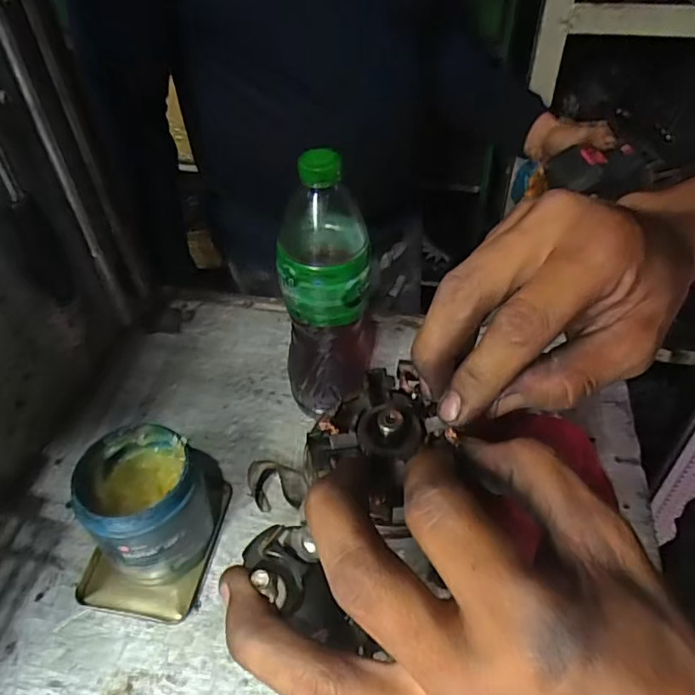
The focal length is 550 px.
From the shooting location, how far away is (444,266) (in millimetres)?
1488

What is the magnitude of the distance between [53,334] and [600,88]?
1066 mm

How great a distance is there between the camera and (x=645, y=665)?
0.485 feet

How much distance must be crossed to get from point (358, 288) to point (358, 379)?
112 mm

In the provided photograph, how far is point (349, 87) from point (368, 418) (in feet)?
2.099

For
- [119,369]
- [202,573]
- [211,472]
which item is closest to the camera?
[202,573]

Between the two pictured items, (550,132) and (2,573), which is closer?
(2,573)

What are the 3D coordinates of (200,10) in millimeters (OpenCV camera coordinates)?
(-169, -387, 632)

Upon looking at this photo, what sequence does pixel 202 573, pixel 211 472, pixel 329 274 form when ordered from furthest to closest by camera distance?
pixel 211 472 → pixel 202 573 → pixel 329 274

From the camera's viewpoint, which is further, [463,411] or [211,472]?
[211,472]

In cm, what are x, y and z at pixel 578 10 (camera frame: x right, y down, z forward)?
(32.3, -47.2, 76.7)

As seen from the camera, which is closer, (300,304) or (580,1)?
(300,304)

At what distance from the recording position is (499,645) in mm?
140

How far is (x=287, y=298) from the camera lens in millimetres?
449

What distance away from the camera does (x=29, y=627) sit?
435 millimetres

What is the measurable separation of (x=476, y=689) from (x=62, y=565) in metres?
0.440

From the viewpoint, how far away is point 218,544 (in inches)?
18.79

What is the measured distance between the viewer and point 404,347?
631mm

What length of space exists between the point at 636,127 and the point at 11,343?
44.40 inches

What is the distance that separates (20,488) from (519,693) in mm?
531

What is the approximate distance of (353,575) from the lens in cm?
15.5

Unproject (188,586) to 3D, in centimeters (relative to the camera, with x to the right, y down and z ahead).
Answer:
(-13.1, 19.8, 45.0)

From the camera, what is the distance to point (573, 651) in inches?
5.32
